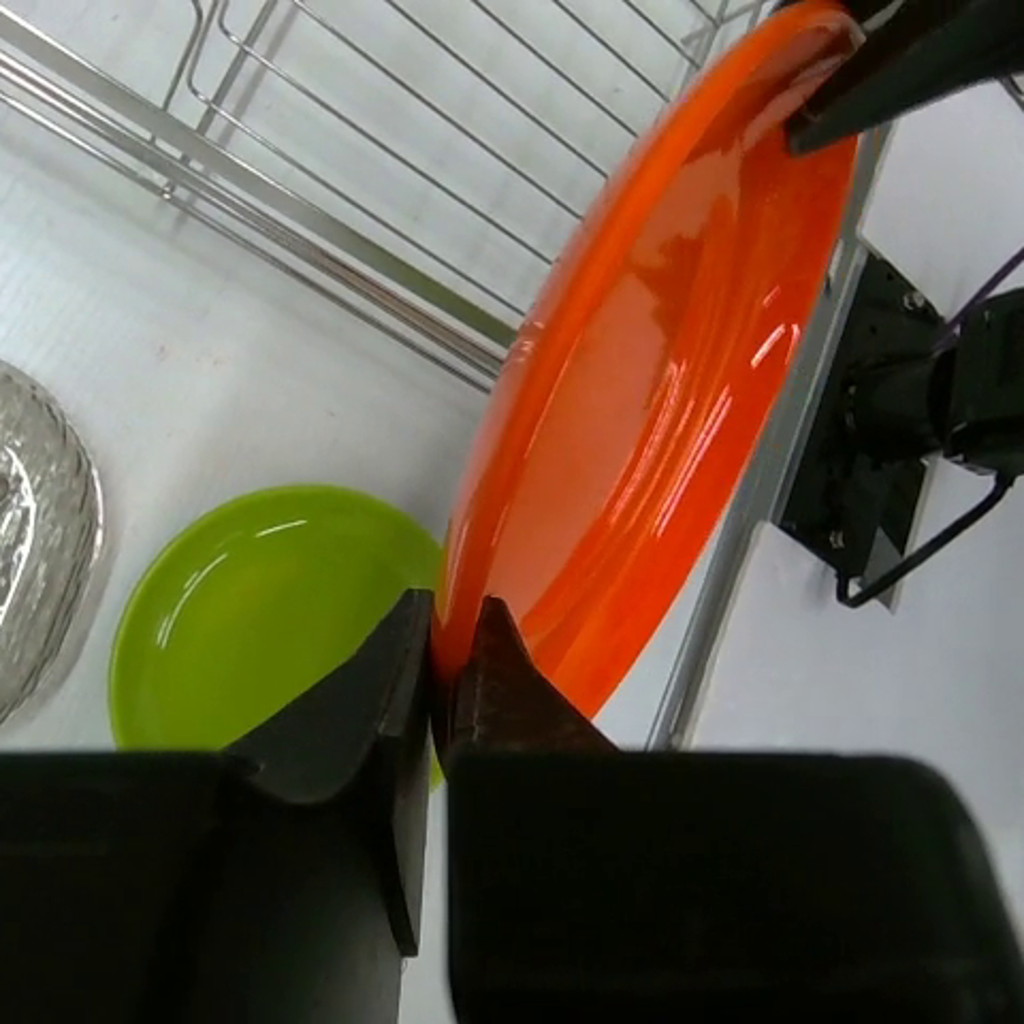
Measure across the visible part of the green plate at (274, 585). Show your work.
Physical size: about 13.1 cm
Edge pixels: (112, 711), (385, 503)
Size in the image = sqrt((385 - 112)^2 + (711 - 503)^2) = 343 px
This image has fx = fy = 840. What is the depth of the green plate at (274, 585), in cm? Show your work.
Distance from the camera = focal length * physical size / size in the image = 840 * 13.1 / 343 = 32.1 cm
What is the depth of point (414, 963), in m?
0.374
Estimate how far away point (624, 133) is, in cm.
44.6
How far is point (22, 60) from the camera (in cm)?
30.8
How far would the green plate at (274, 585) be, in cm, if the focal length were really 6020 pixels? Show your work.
Distance from the camera = focal length * physical size / size in the image = 6020 * 13.1 / 343 = 229.9 cm
